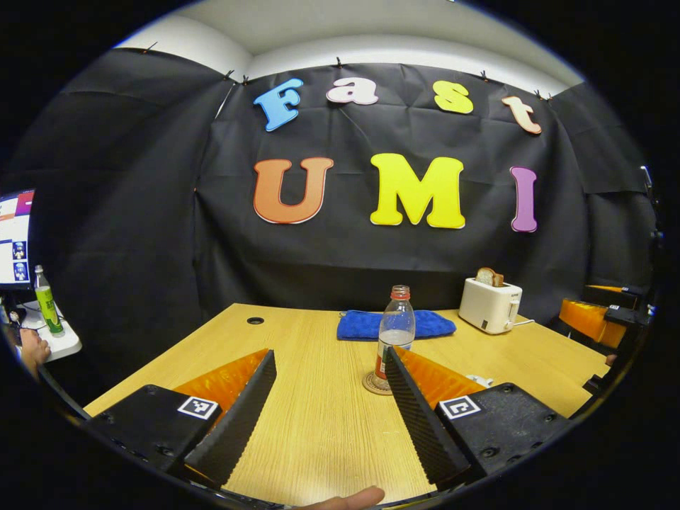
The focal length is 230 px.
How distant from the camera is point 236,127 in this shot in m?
0.740

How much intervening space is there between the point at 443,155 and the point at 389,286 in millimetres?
577

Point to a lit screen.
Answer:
[11, 237]

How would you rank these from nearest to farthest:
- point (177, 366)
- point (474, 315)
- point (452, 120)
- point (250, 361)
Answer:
1. point (250, 361)
2. point (177, 366)
3. point (474, 315)
4. point (452, 120)

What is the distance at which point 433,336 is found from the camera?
54.1 centimetres

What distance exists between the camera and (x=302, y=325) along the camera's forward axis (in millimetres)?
615

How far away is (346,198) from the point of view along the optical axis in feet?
2.402

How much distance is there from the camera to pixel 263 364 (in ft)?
0.380

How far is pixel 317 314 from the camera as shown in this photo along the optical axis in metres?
0.713

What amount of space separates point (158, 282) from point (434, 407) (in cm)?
84.3

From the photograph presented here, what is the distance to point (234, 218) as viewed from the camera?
2.432ft

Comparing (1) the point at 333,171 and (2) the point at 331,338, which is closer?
(2) the point at 331,338

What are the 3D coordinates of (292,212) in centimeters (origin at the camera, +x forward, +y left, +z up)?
(74.3, 16.0, 16.6)

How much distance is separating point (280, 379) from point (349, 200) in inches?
24.46

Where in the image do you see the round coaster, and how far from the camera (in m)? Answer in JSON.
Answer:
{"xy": [370, 384], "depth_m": 0.336}

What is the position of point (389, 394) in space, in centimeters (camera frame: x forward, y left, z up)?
(30.4, -8.6, -26.7)

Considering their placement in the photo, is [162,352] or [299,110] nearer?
[162,352]

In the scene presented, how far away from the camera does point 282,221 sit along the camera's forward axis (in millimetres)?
744

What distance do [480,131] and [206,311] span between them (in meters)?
1.394
